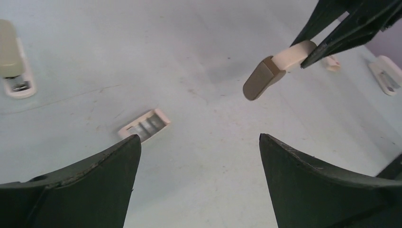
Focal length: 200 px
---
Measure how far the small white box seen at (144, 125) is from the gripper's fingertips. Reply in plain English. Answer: Distance from the claw tips to the small white box seen at (144, 125) is estimated at 6.2 in.
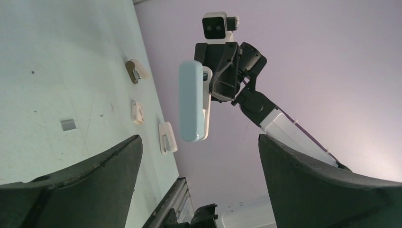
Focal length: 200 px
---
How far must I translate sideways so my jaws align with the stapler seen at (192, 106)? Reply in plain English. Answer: The left/right gap between the gripper fingers and the stapler seen at (192, 106) measures 0.4 in left.
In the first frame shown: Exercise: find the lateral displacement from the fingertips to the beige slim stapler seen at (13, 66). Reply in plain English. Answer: The lateral shift required before the jaws line up with the beige slim stapler seen at (13, 66) is 8.2 in left.
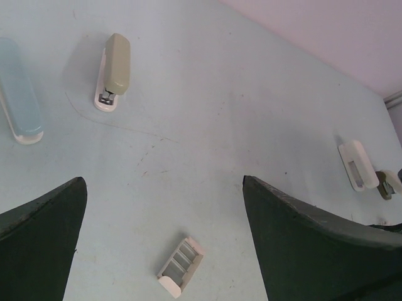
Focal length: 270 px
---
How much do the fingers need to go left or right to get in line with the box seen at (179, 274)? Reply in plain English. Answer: I need to move sideways to line up with the box seen at (179, 274), and the move is 0.6 in right.
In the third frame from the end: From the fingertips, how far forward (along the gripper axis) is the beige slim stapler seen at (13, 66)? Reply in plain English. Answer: The fingertips would draw even with the beige slim stapler seen at (13, 66) after a forward move of 4.1 in.
